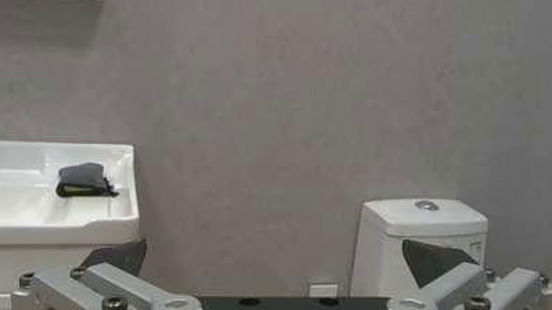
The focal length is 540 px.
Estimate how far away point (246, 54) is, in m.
1.171
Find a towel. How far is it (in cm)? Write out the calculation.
Position in the image: (85, 180)
Edge pixels: (58, 180), (106, 179)
Size in the image = sqrt((106 - 58)**2 + (180 - 179)**2) = 48 px
Actual size ~ 8.7 cm
Depth = focal length * actual size / size in the image = 540 * 8.7 / 48 = 97.9 cm
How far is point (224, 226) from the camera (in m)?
1.251
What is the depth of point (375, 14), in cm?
119.8
